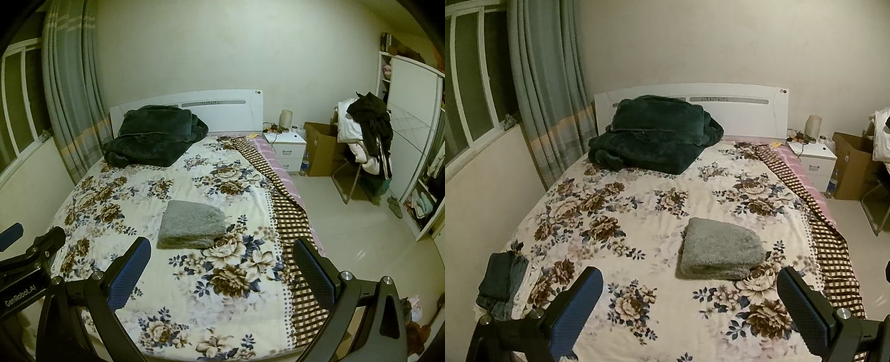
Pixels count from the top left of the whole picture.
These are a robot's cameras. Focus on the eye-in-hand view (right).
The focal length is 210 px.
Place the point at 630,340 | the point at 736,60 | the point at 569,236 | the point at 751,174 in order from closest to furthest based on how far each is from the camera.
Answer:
the point at 630,340, the point at 569,236, the point at 751,174, the point at 736,60

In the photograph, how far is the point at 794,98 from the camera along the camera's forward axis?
1591 millimetres

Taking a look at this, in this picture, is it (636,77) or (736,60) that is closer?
(736,60)

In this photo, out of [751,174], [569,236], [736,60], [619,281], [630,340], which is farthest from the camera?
[736,60]

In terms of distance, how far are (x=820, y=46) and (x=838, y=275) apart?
6.187ft

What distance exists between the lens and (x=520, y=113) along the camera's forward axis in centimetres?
121.1

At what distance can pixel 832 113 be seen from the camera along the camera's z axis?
1544mm

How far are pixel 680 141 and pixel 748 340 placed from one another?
1235mm

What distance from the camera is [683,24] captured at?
146.5 centimetres

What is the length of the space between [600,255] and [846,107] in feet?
7.826

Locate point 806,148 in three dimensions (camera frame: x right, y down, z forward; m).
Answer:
(1.216, -0.321, 1.579)

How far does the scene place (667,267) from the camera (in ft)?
2.471

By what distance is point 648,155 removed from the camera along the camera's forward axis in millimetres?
1336

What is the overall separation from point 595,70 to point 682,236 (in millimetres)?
1778

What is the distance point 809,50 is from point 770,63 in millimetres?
421

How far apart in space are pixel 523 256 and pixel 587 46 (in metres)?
1.853

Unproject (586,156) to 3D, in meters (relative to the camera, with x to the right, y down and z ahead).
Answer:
(-0.664, -0.213, 1.659)

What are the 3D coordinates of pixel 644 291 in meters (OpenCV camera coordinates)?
(-0.089, 0.386, 0.677)

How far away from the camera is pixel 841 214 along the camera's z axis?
1.453 meters

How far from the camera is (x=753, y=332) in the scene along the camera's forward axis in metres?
0.492

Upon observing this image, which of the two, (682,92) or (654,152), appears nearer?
(654,152)

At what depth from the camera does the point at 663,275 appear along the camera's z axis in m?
0.728

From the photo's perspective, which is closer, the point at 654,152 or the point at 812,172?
the point at 654,152
